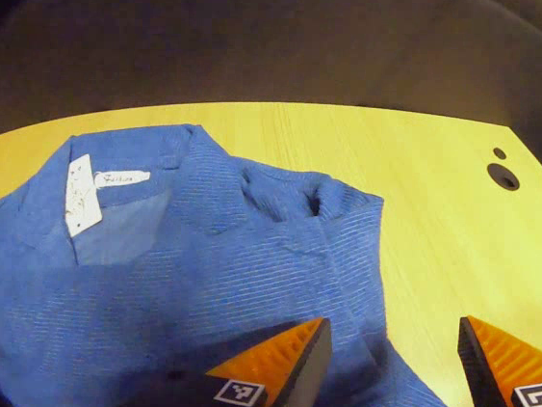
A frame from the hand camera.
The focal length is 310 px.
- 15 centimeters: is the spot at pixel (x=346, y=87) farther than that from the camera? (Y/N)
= Y
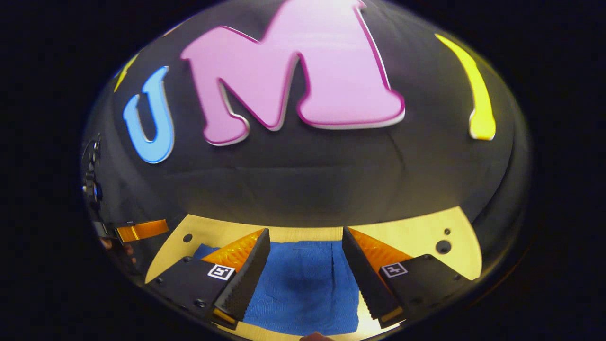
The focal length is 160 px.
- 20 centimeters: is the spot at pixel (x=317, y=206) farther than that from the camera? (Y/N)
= Y
